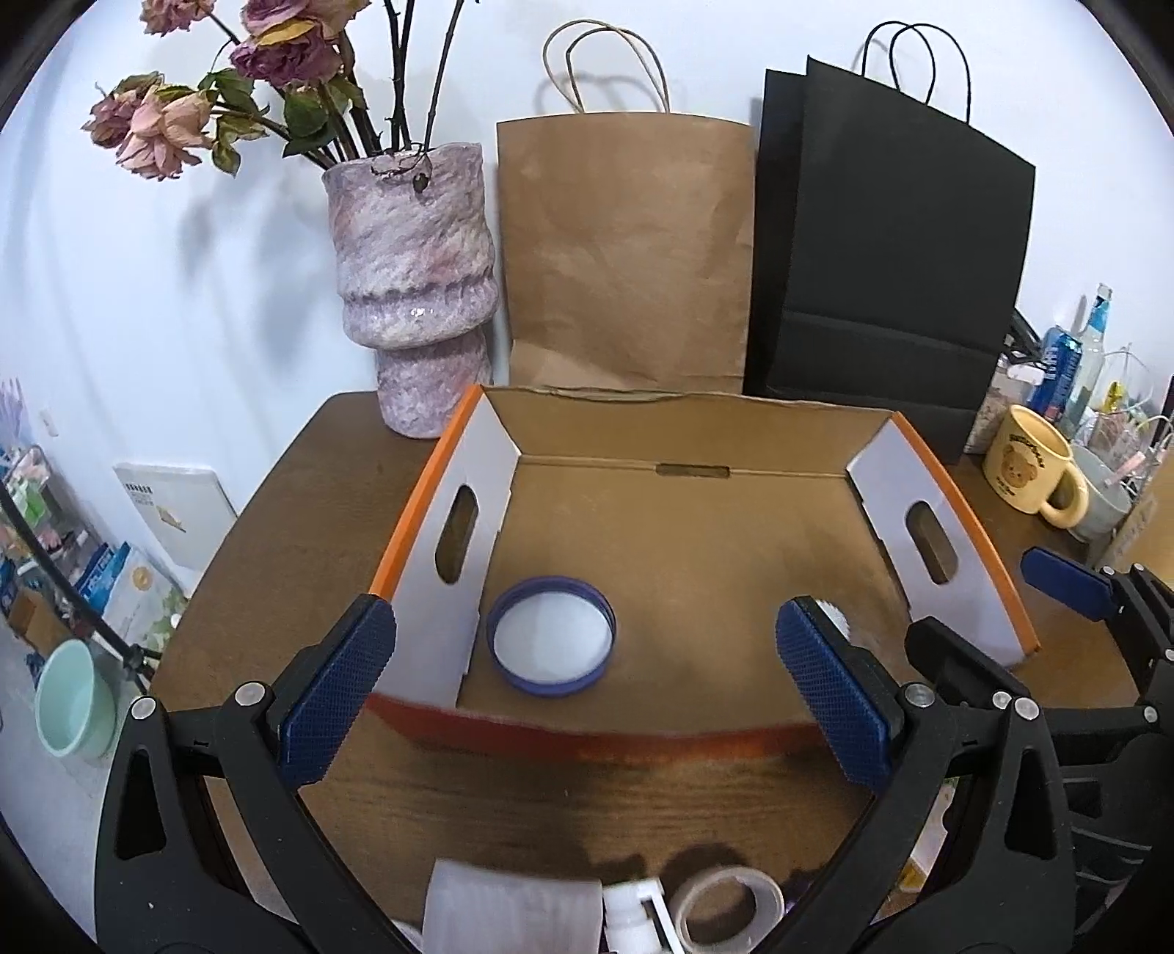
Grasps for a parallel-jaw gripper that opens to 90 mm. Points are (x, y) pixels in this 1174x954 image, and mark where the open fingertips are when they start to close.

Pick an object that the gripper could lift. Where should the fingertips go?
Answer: [[621, 783], [622, 723]]

